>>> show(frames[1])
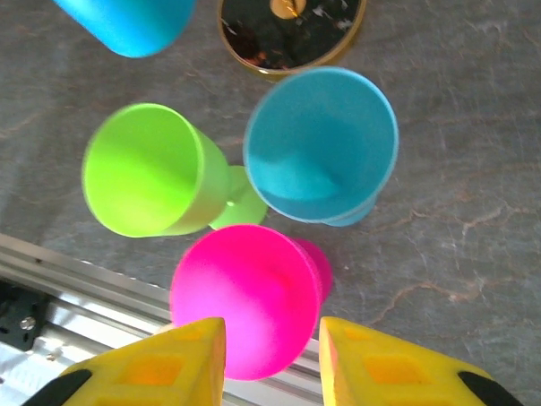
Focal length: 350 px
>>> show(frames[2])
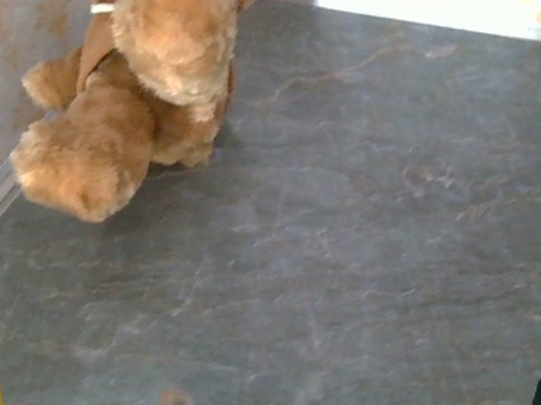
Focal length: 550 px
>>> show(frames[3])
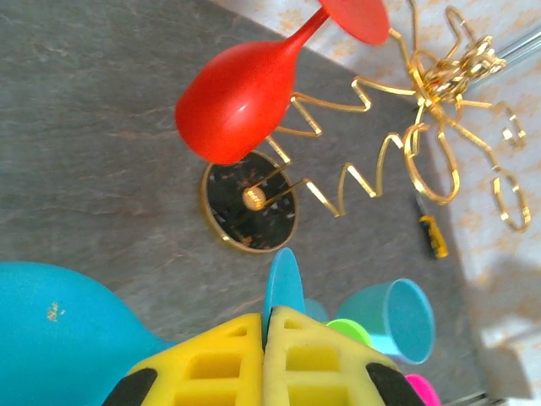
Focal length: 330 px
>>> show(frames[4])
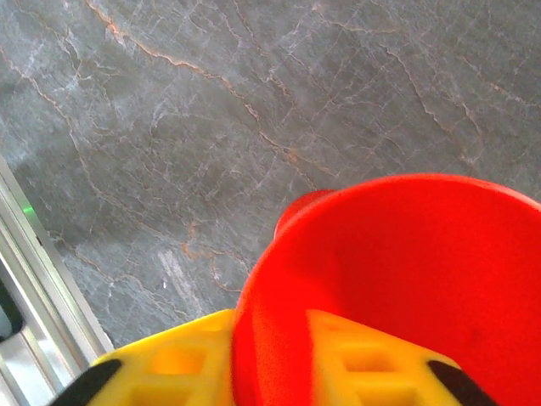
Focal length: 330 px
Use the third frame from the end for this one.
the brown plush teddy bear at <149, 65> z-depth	0.279 m
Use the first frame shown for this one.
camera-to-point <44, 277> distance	0.429 m
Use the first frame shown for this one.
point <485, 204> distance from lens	0.313 m
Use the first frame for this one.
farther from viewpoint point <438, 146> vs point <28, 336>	Point <28, 336>
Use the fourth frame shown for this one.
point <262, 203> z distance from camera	0.237 m
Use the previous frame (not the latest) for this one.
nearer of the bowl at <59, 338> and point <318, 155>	The bowl at <59, 338>
